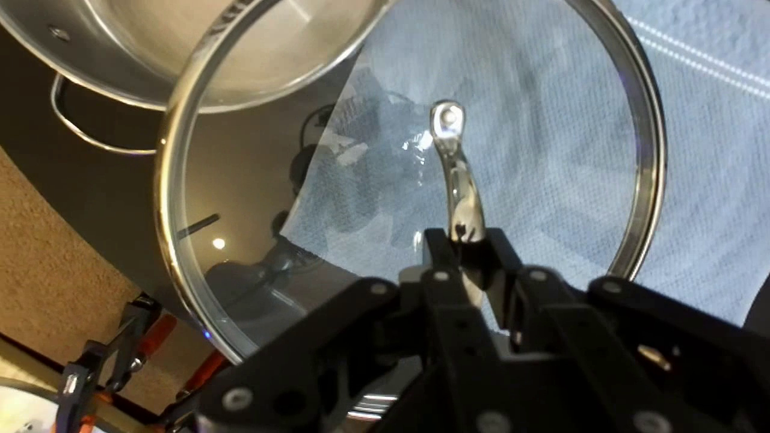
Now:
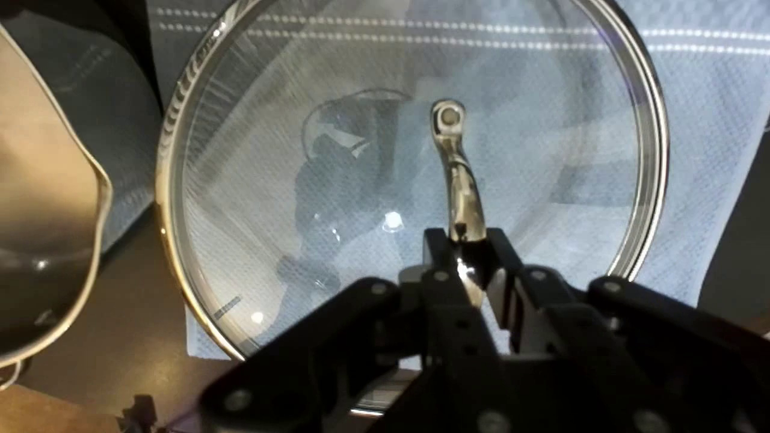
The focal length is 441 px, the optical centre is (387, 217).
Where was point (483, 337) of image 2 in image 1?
on the gripper
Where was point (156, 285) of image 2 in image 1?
[282, 158]
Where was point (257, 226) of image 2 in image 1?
[413, 129]
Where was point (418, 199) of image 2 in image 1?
[554, 157]
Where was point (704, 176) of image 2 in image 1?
out of view
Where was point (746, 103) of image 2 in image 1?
out of view
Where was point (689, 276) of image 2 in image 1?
[738, 312]
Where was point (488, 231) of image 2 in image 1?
on the gripper
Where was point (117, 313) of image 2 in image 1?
[227, 173]
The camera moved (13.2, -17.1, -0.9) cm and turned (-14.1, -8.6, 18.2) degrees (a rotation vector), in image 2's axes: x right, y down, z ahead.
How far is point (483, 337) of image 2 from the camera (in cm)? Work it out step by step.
Same point in image 1: it moves with the camera, so can't triangulate
Depth ≈ 9.4 cm
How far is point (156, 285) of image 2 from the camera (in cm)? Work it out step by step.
Same point in image 1: (282, 158)
Lens distortion: small
Corrected for the turn = (282, 158) rotated by (14.1, 8.6, -18.2) degrees = (314, 74)
Disparity in y = 74 - 285 = -211 px
Pixels from centre = 74 - 217 = -143 px
Depth = (focal length × move down - pixels from centre × move ahead) / disparity = (441 × (-17.1) - (-143) × (-0.9)) / (-211) = (-7541.1 - 128.7) / (-211) = -7669.8 / (-211) = 36.3 cm
